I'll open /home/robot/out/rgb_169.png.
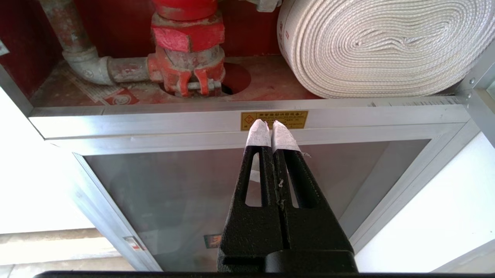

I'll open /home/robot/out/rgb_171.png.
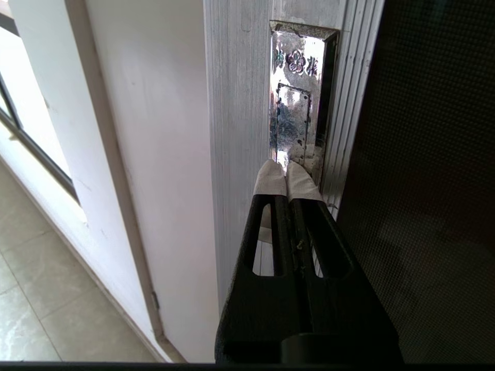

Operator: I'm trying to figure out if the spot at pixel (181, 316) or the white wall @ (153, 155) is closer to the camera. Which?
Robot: the white wall @ (153, 155)
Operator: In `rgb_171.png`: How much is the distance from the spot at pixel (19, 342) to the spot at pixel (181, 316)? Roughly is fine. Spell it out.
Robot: one thousand eighty-six millimetres
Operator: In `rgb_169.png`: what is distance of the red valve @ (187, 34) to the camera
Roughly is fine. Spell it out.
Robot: two hundred ninety-five millimetres
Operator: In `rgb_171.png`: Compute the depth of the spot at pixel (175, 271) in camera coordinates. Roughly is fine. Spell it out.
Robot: eight hundred forty-six millimetres
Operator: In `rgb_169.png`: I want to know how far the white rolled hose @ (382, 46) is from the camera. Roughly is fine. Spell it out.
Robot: three hundred twenty-two millimetres
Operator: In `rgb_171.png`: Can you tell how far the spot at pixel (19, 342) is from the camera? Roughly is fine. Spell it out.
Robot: one thousand five hundred seventy-two millimetres
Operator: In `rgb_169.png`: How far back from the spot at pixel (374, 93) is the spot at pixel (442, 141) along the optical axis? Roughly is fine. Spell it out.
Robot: fifty-six millimetres
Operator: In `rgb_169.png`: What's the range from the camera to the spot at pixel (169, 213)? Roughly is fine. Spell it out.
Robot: five hundred fourteen millimetres
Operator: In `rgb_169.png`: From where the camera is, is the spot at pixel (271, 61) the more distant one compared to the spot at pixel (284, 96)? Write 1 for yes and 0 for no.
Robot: 1
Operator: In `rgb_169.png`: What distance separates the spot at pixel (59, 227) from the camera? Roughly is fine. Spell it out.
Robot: nine hundred sixty-five millimetres
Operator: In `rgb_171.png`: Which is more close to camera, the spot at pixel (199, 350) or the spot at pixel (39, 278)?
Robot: the spot at pixel (199, 350)
